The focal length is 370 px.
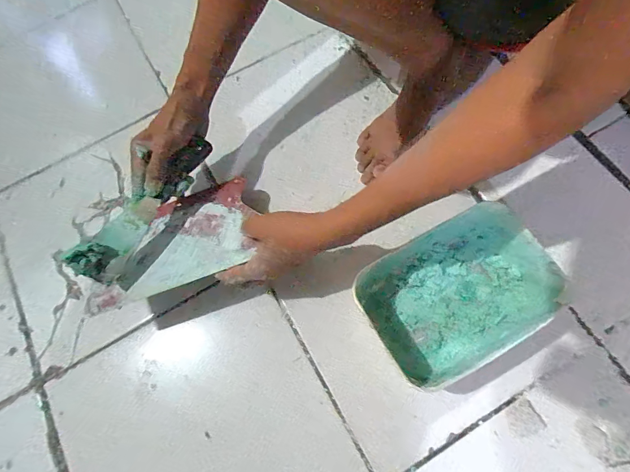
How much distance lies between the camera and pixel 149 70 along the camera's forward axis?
0.690 metres

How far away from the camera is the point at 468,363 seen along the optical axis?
0.408 m

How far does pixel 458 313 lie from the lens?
16.95 inches

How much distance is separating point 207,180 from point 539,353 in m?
0.460

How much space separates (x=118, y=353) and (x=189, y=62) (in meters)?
0.358

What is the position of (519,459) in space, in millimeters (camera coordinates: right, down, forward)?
(221, 242, 391)

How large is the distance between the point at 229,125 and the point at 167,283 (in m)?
0.260

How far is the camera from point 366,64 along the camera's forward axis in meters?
0.576

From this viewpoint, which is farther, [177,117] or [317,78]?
[317,78]

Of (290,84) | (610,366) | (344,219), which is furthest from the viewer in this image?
(290,84)

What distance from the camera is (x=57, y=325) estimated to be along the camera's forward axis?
1.555 feet

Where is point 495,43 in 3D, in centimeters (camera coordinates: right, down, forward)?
(14.5, -15.5, 29.1)

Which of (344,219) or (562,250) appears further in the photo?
(562,250)

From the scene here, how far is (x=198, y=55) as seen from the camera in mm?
435

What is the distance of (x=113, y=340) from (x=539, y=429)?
50.9cm

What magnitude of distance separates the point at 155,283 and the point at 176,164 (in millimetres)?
140

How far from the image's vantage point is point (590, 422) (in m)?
0.392

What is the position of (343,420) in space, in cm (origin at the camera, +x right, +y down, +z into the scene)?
(3.2, 21.0, 41.7)

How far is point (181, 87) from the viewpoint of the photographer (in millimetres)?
430

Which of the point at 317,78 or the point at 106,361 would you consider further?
the point at 317,78

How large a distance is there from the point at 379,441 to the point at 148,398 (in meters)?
0.278

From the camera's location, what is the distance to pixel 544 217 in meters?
0.448

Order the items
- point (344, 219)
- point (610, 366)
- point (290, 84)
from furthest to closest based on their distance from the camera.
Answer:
point (290, 84) → point (610, 366) → point (344, 219)
